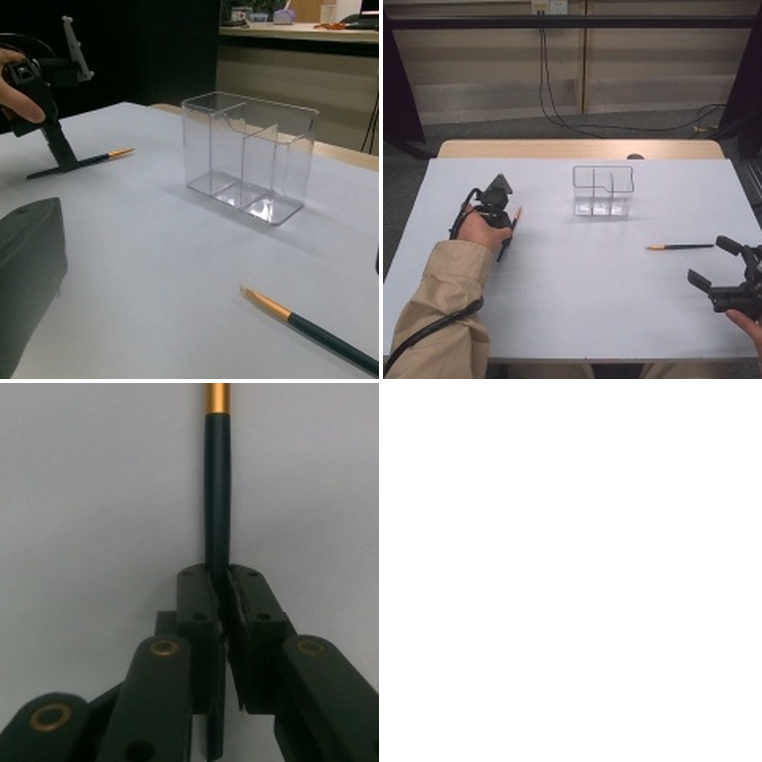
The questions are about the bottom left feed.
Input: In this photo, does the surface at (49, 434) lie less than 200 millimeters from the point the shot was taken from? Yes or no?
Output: Yes.
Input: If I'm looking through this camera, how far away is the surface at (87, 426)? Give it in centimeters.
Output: About 10.1 centimeters.
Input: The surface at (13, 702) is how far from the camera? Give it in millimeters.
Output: About 104 millimeters.
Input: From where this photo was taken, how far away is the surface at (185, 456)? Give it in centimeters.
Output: About 10.6 centimeters.
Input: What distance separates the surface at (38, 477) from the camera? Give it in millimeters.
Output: About 101 millimeters.
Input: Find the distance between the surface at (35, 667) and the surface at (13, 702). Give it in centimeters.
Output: About 1.3 centimeters.
